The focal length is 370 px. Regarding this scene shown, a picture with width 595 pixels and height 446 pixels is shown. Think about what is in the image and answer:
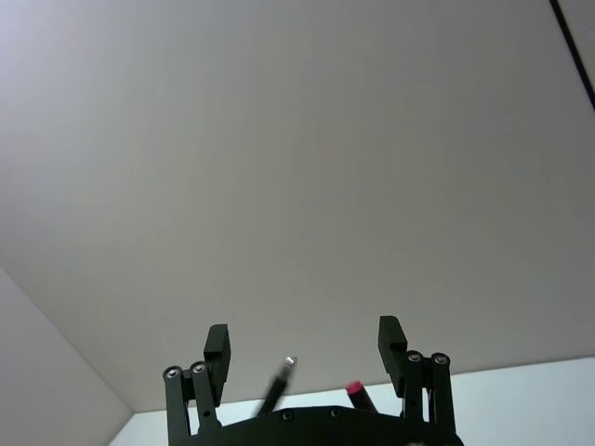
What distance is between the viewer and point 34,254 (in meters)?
0.66

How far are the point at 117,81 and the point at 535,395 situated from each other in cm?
54.7

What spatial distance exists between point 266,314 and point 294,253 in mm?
127

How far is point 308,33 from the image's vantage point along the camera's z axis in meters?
0.30

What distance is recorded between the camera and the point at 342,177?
1.181 feet

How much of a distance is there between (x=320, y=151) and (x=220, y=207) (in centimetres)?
15.0

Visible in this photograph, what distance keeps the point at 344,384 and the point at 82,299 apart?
0.51 m

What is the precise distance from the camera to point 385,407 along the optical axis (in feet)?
1.51

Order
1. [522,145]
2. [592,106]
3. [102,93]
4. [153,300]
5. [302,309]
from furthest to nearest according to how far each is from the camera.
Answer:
[153,300] > [302,309] > [102,93] > [522,145] > [592,106]

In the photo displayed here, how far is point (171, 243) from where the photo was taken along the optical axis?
0.51 m

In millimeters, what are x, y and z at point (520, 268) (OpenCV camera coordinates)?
(213, 42, 342)

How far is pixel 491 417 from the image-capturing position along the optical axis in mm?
376

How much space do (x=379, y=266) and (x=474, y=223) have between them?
108 mm

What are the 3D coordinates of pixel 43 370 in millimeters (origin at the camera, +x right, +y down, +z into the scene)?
(-473, 277, 683)

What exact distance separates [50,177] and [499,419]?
640mm

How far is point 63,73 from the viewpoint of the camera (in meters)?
0.42

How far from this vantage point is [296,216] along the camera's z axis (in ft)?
1.33

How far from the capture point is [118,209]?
50.8cm

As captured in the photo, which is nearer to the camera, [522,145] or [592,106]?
[592,106]

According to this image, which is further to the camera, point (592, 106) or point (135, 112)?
point (135, 112)

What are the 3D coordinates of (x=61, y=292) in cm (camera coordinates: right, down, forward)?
(-44.7, 13.3, 69.8)

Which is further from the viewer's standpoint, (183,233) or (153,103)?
(183,233)

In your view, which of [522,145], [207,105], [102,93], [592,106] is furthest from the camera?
[102,93]
